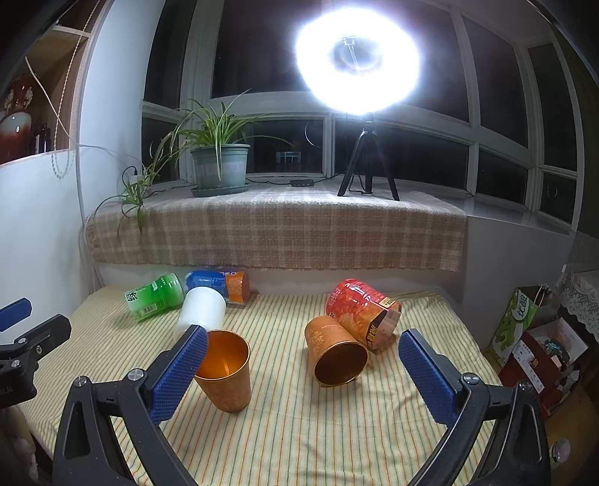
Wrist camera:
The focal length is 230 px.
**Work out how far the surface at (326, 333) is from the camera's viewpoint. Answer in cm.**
27.8 cm

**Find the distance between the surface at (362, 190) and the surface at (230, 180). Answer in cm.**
32.2 cm

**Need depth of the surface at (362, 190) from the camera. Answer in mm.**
550 mm

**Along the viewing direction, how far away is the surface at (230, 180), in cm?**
48.7 cm

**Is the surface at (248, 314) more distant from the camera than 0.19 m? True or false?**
true

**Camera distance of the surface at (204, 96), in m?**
0.883 m

